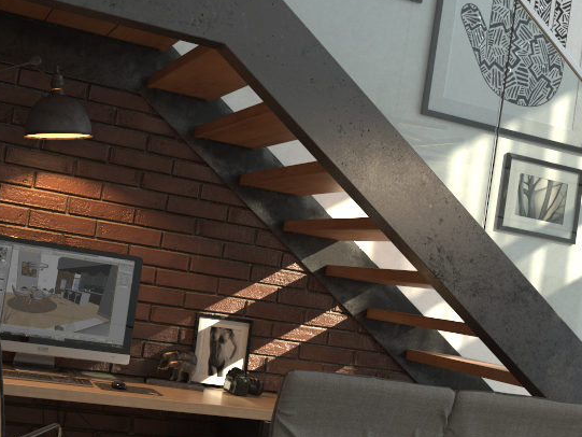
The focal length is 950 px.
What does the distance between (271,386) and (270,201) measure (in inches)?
34.4

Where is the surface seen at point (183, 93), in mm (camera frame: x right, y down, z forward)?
(-481, -560, 4277)

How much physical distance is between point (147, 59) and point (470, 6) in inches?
58.7

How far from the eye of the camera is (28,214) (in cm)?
409

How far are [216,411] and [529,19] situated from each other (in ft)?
6.41

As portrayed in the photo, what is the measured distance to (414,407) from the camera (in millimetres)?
3254

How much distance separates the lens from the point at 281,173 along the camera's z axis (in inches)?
156

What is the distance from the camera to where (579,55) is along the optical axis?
5.19 meters

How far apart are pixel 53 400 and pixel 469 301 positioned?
1850 mm

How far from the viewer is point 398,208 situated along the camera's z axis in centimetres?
340

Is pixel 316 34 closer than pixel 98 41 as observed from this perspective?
Yes

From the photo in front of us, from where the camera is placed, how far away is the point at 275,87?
10.6 feet

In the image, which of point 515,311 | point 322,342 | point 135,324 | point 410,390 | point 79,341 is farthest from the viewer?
point 322,342

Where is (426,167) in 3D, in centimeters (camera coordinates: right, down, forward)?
(49, -18, 345)

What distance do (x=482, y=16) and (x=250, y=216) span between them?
147cm

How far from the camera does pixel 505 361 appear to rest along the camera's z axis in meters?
3.63

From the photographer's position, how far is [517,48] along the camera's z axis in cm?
366

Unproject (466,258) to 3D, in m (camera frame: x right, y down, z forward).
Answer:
(0.65, 0.15, 3.51)

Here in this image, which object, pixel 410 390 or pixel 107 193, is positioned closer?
pixel 410 390

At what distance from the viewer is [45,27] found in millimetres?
4109

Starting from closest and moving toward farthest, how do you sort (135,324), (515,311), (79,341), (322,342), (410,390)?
(410,390)
(515,311)
(79,341)
(135,324)
(322,342)

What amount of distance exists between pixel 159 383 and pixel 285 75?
1565 millimetres

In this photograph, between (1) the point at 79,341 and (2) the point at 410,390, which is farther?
(1) the point at 79,341
